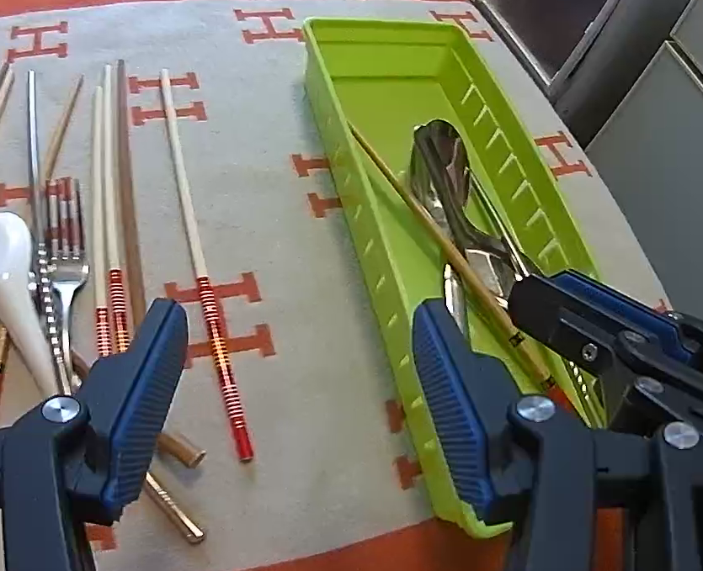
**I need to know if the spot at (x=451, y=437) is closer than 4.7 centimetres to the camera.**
No.

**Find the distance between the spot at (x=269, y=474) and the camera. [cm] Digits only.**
21.9

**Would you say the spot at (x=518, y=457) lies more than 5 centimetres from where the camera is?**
Yes.

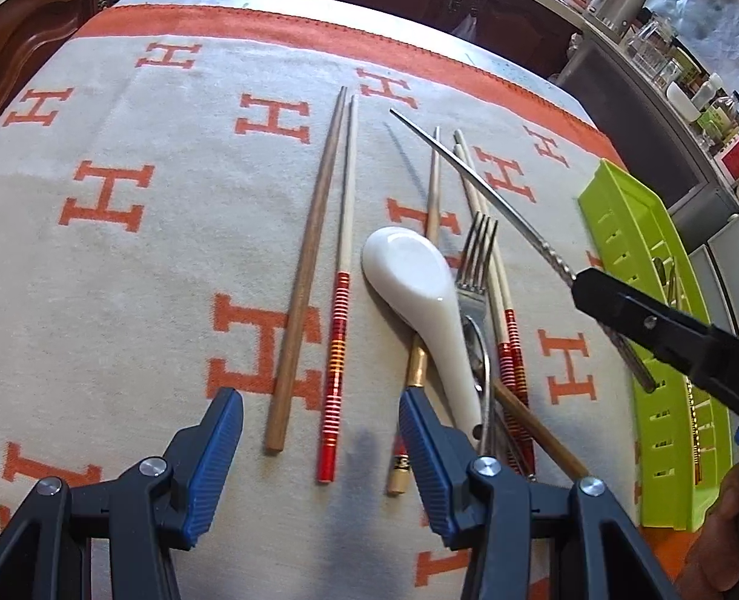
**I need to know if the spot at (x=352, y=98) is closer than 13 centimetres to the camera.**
No.

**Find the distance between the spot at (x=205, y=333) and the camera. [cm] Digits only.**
13.9

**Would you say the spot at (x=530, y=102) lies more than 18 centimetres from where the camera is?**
Yes.

